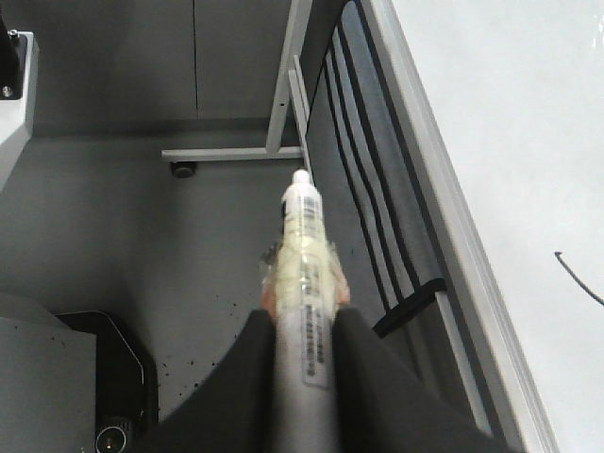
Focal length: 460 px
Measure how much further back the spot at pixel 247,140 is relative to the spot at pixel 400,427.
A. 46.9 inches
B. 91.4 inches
A
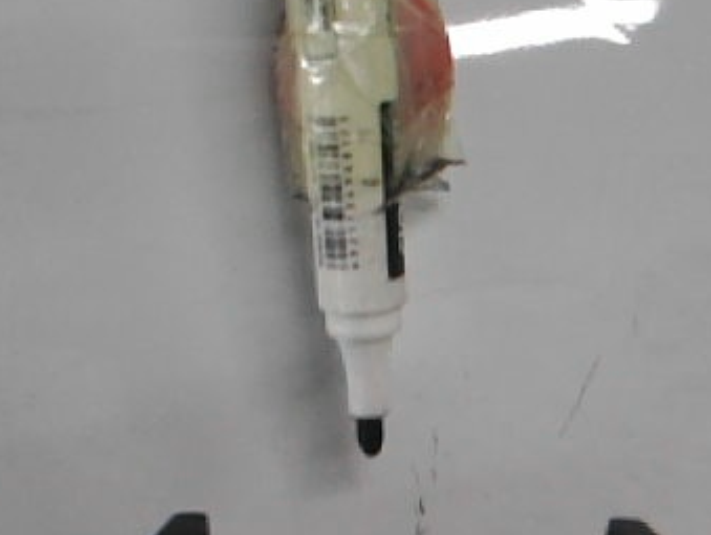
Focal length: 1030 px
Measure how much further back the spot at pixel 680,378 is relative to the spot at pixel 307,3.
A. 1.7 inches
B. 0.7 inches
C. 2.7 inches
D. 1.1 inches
A
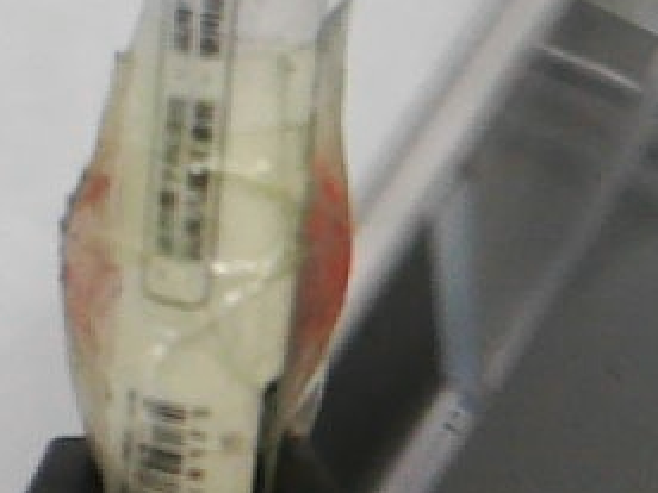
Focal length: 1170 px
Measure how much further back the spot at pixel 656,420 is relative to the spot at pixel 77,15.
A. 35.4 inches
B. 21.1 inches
A
